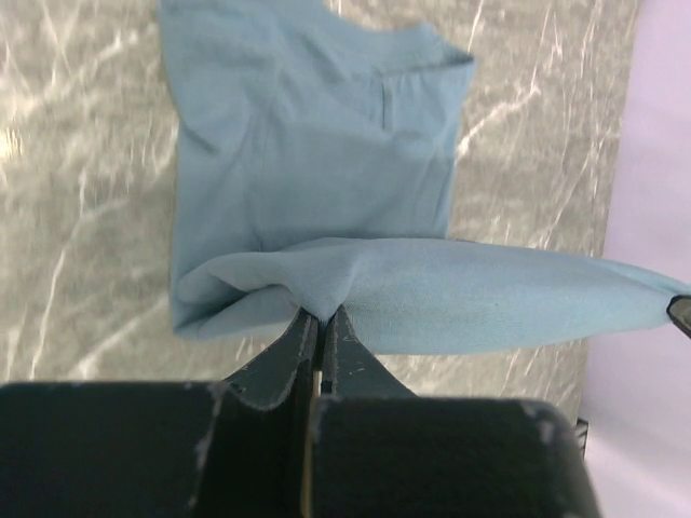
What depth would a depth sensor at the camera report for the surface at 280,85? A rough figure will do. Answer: 307 mm
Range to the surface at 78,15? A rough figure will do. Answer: 232 mm
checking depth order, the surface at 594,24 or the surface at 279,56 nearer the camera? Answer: the surface at 279,56
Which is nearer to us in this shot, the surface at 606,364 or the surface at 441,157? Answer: the surface at 441,157
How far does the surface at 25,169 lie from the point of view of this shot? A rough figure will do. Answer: 229 mm
